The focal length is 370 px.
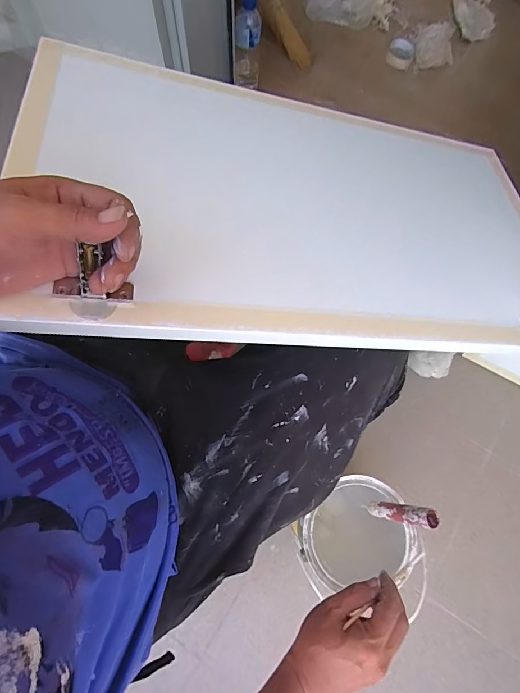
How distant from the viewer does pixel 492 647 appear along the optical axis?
2.211 feet

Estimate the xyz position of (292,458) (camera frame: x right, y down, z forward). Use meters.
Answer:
(0.033, 0.113, 0.375)

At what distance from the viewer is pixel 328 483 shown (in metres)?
0.403

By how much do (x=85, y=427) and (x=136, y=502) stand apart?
0.233 feet

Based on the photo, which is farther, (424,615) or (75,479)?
(424,615)

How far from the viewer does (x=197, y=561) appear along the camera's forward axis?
1.184 ft

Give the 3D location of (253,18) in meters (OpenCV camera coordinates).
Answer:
(-0.014, -0.708, 0.801)

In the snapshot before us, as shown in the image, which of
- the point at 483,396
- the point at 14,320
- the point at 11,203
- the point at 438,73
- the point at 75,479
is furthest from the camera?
the point at 438,73

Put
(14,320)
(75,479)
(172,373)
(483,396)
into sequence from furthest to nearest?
(483,396) > (172,373) > (14,320) > (75,479)

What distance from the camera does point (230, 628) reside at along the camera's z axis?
67.2 centimetres

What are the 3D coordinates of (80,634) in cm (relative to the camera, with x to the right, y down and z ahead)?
(-10.7, 17.1, 22.1)

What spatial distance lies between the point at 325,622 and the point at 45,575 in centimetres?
31.7

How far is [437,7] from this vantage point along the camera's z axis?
106.9 cm

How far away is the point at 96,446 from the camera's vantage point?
28.6cm

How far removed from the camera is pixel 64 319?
0.293m

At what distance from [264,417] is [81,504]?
186 millimetres

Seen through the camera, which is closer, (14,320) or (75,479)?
(75,479)

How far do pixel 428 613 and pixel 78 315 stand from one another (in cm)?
79.6

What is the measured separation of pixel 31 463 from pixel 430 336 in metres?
0.375

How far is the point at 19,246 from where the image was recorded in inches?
9.13

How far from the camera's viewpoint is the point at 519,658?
667 mm

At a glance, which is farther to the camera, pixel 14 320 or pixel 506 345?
pixel 506 345

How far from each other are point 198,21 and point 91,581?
89.1 centimetres
